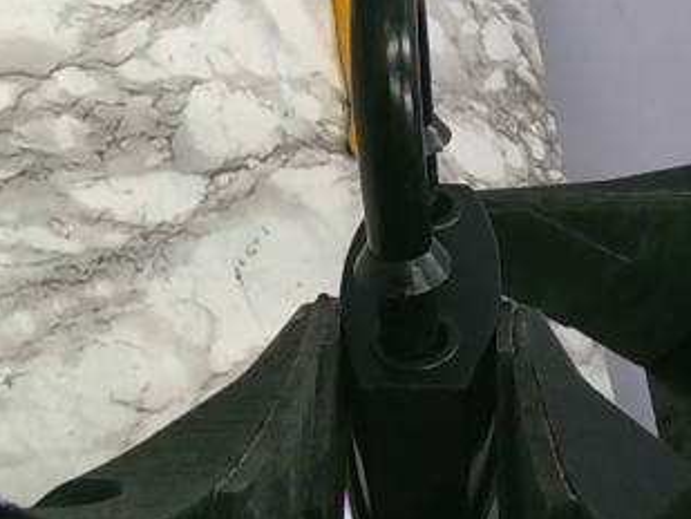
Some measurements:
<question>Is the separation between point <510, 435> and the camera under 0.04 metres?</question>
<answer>no</answer>
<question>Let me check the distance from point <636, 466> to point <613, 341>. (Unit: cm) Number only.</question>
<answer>15.4</answer>
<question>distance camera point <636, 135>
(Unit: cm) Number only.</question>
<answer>75.4</answer>
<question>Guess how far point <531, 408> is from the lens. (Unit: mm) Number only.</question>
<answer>96</answer>
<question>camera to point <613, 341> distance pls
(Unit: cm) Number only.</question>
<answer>22.6</answer>
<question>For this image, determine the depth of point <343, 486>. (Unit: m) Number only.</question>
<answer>0.125</answer>
